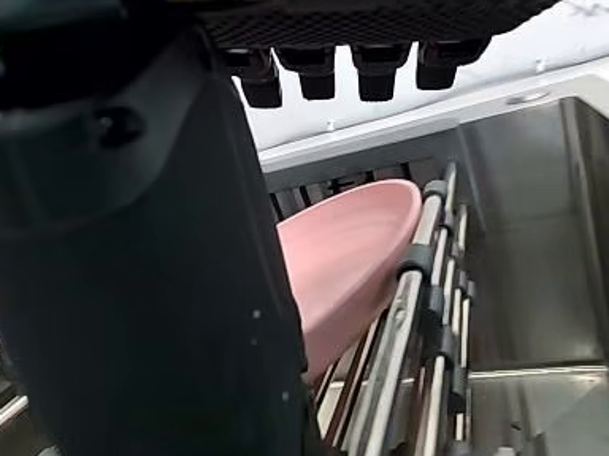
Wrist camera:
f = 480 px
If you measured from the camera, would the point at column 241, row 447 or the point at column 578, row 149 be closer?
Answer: The point at column 241, row 447.
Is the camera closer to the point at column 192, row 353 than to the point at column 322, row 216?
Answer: Yes.
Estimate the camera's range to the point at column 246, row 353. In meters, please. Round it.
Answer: 0.07 m.
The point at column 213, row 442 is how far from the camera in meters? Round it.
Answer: 0.06 m.
